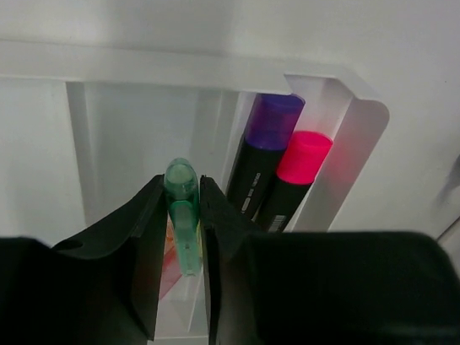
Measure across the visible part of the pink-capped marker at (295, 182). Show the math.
Physical size ≈ 2.5 cm
Endpoints: (275, 173), (308, 189)
Size in the image = sqrt((308 - 275)^2 + (189 - 173)^2) = 37 px
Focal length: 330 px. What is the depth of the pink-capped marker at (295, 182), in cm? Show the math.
Distance = focal length * physical size / size in the image = 330 * 2.5 / 37 = 22.3 cm
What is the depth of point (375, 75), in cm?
19.1
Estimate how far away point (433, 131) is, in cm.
21.9
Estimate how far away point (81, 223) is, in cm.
24.9
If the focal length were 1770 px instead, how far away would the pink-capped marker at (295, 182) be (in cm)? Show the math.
Distance = focal length * physical size / size in the image = 1770 * 2.5 / 37 = 119.6 cm
